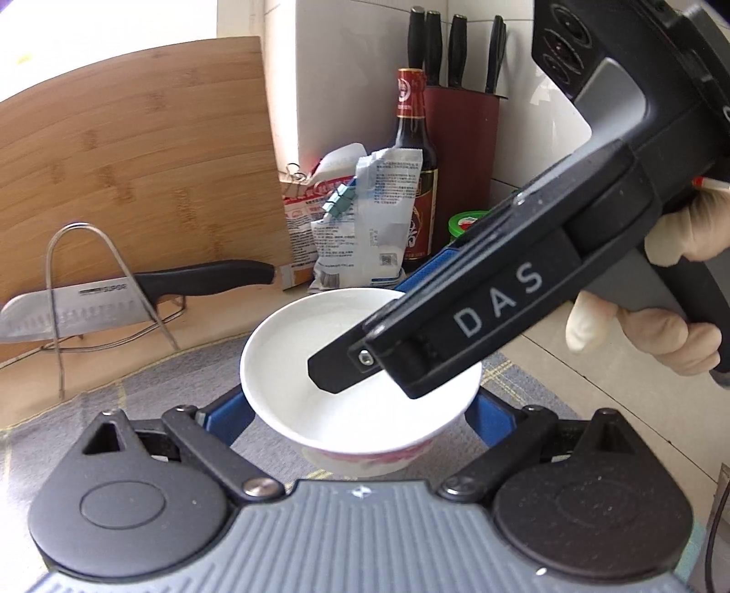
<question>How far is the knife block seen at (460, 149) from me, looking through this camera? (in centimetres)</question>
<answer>37.5cm</answer>
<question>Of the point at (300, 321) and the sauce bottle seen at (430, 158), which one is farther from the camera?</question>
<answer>the sauce bottle seen at (430, 158)</answer>
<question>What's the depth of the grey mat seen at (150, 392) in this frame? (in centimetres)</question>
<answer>24.4cm</answer>
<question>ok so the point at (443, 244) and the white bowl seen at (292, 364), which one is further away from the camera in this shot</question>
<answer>the point at (443, 244)</answer>
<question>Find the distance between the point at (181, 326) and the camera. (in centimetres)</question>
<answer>32.4cm</answer>
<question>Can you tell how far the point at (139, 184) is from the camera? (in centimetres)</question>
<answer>23.8cm</answer>
